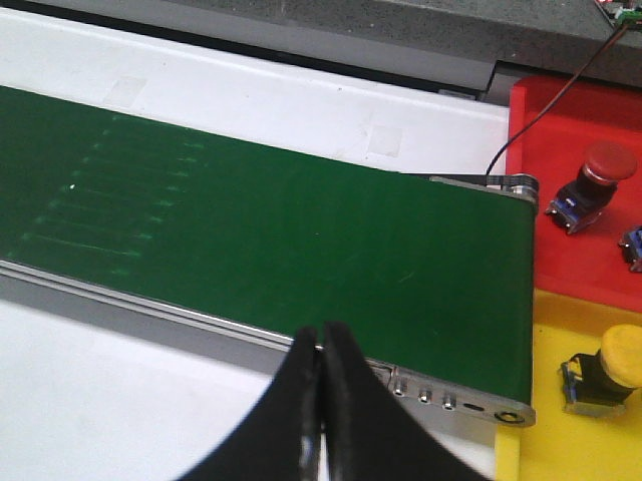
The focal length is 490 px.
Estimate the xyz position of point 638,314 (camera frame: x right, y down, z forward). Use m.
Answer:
(0.222, 0.059, 0.345)

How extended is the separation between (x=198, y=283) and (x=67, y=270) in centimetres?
8.2

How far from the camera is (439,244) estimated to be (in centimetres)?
32.9

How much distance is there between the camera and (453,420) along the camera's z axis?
331 mm

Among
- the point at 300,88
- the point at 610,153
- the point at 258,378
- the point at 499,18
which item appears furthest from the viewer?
the point at 300,88

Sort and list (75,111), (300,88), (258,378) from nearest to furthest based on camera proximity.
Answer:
(258,378), (75,111), (300,88)

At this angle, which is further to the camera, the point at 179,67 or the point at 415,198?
the point at 179,67

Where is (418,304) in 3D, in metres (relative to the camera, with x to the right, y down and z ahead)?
(0.062, 0.046, 0.303)

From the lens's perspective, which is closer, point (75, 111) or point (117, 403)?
point (117, 403)

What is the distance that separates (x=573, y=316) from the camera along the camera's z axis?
0.36m

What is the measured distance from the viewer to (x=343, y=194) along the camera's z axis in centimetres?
35.1

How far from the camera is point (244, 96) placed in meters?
0.52

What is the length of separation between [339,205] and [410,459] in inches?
11.20

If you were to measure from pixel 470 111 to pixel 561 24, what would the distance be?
109 mm

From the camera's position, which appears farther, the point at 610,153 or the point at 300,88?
the point at 300,88

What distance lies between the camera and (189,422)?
325 mm

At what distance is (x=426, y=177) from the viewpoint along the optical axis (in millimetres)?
371

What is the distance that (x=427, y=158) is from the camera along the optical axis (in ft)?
1.55

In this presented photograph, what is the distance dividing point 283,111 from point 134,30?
22.0 centimetres

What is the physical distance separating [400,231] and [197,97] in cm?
29.7

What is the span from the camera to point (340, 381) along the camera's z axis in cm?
8.8

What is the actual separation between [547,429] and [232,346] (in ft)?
0.72

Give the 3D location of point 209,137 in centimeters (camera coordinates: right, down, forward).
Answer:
(-8.3, -7.0, 37.9)
